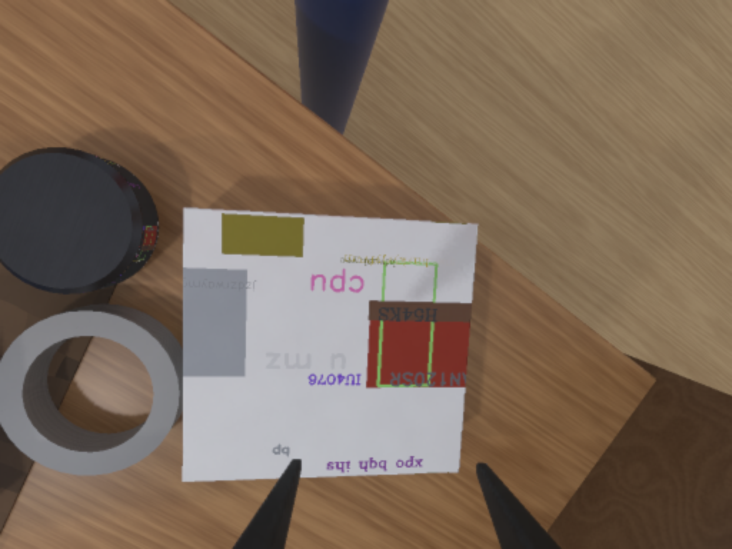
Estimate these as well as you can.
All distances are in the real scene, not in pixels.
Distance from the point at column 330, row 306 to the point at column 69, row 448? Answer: 0.190 m
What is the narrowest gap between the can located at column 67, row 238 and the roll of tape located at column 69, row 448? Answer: 0.011 m
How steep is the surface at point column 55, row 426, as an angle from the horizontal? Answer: 90°
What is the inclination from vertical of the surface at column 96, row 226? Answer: 90°
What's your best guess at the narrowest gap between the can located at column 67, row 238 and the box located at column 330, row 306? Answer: 0.026 m
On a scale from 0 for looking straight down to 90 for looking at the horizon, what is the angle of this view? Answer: 10°
